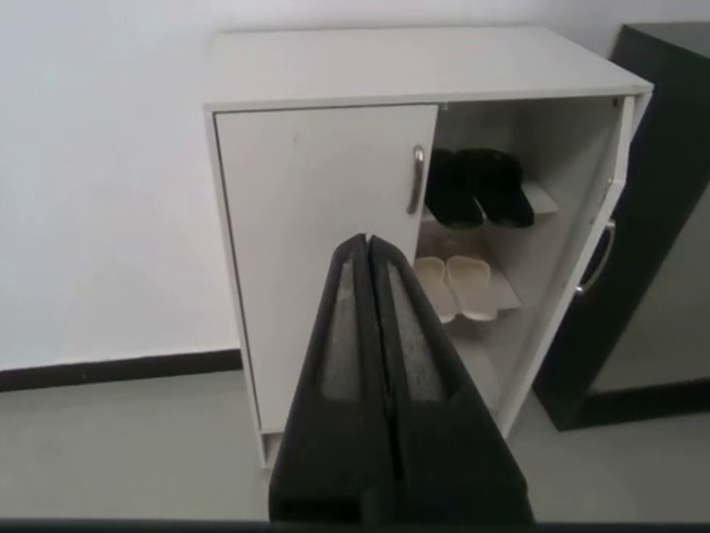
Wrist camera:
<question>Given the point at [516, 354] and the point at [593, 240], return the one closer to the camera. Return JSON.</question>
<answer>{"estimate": "point at [593, 240]"}</answer>
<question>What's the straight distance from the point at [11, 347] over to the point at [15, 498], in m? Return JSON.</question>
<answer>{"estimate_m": 0.294}</answer>
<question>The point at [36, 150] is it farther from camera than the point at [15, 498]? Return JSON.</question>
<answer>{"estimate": false}</answer>
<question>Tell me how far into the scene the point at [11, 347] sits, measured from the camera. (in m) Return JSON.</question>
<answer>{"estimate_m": 0.960}</answer>
